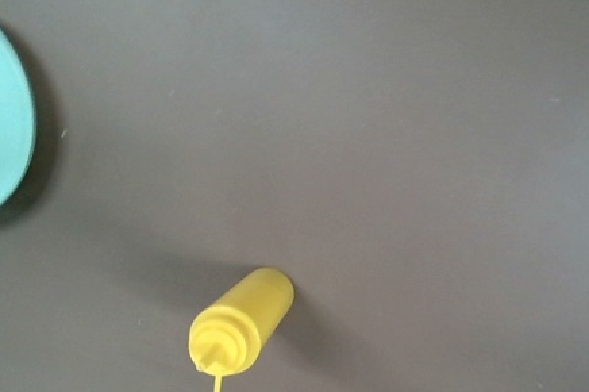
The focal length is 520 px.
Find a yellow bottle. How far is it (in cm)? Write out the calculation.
Pixel: (230, 333)
Opposite edges: (189, 336), (251, 364)
Apparent span = √((251 − 189)² + (364 − 336)²) = 68 px
Real span ≈ 4.3 cm
Depth = focal length × real span ÷ apparent span = 520 × 4.3 ÷ 68 = 32.9 cm
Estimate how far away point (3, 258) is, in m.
0.493
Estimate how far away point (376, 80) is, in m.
0.426
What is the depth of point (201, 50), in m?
0.434
